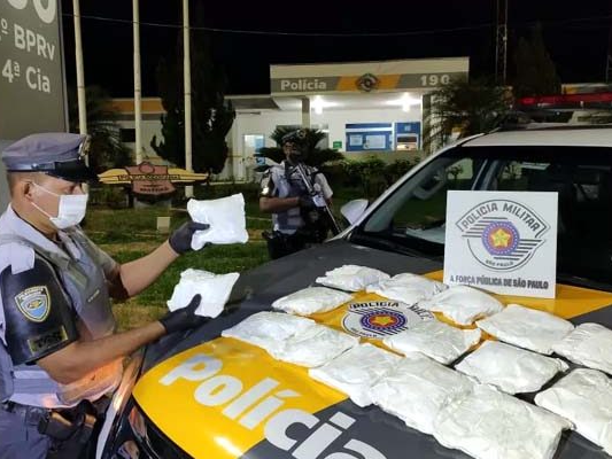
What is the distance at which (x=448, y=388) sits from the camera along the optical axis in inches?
58.3

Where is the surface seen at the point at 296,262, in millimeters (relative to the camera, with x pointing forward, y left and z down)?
(2627, 39, 139)

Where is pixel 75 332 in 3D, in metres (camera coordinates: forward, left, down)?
(1.75, 0.66, 0.29)

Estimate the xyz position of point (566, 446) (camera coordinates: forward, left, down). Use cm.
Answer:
(128, -54, 45)

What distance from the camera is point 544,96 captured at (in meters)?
2.86

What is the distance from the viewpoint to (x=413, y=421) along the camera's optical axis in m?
1.37

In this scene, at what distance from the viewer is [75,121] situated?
57.9 feet

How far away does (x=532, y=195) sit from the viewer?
2.24 meters

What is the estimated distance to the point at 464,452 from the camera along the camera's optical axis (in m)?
1.28

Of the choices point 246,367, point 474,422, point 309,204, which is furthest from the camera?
point 309,204

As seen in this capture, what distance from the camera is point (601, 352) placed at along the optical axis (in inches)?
63.6

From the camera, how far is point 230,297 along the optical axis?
7.30ft

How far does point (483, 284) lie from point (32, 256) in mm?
1508

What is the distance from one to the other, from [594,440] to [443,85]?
1712 cm

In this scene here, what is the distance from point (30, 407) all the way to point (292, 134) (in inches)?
151

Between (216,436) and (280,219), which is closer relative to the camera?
(216,436)

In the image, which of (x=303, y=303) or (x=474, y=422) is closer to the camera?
(x=474, y=422)

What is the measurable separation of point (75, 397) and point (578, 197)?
213 cm

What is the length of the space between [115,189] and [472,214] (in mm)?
13832

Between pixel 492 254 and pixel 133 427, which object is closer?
pixel 133 427

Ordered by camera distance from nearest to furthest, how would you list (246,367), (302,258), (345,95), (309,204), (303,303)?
(246,367), (303,303), (302,258), (309,204), (345,95)

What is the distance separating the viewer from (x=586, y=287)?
218cm

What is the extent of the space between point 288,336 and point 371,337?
240 millimetres
